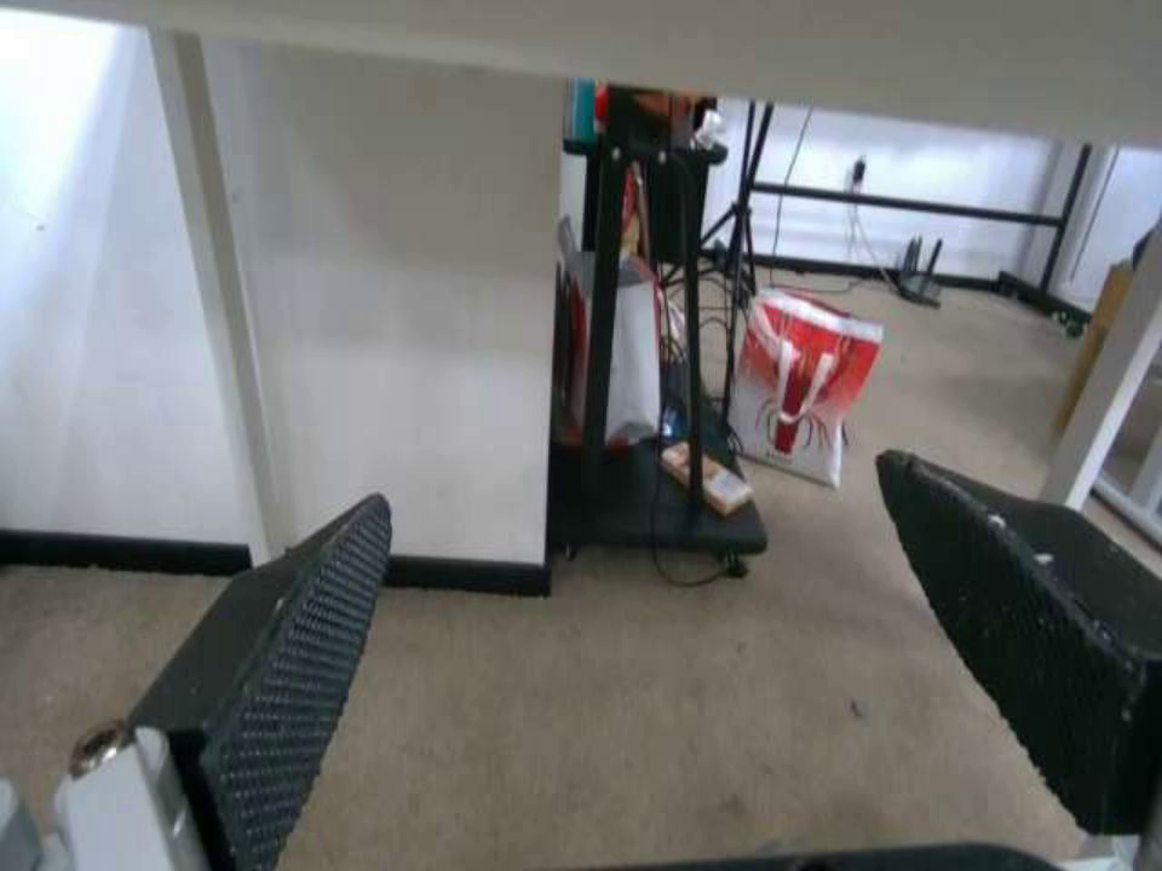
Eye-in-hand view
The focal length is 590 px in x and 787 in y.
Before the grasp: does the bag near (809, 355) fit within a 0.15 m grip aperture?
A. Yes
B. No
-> B. No
